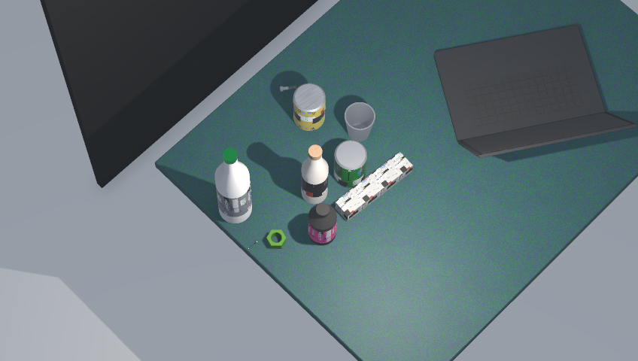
the laptop located at (524,92) distance from viewpoint (centimetres) ... 365
the laptop located at (524,92) to the can located at (309,107) dist (centimetres) ... 52
the surface at (335,204) depth from viewpoint (centimetres) ... 352
the cup located at (359,120) depth value (centimetres) ... 361
the cup located at (359,120) ↔ the bottle located at (314,176) distance (centimetres) ... 26
